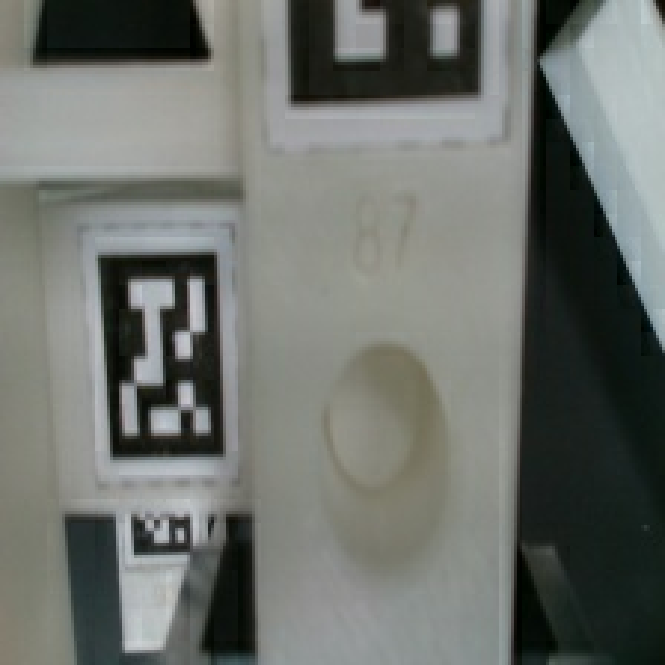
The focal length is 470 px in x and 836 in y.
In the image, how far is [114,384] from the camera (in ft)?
0.267

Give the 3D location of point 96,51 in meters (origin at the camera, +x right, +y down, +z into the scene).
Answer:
(-0.087, -0.056, 0.171)

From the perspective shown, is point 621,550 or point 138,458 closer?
point 138,458

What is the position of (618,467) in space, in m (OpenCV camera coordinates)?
(0.106, 0.030, 0.178)

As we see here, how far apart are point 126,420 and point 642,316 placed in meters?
0.173

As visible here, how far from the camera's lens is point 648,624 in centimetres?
18.5

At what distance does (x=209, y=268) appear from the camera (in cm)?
7.9

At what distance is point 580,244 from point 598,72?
0.140 feet

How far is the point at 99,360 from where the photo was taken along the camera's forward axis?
0.081 metres

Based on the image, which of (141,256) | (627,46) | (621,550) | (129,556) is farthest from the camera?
(621,550)

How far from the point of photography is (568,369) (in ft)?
0.574

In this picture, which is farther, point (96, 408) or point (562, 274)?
point (562, 274)

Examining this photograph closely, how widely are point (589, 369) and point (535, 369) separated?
19 mm

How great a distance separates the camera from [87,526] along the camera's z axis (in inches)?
7.53

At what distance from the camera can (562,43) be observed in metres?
0.150

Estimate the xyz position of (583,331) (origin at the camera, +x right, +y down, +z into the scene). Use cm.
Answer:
(9.0, 0.1, 17.3)

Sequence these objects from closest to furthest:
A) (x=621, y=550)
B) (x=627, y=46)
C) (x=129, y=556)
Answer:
(x=627, y=46)
(x=129, y=556)
(x=621, y=550)

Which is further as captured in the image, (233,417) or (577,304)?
(577,304)

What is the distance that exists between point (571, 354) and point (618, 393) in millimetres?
20

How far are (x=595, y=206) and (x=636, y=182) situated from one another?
27 mm

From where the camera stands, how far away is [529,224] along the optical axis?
17.0cm

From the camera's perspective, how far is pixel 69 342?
7.9 cm

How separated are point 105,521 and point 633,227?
0.205 m
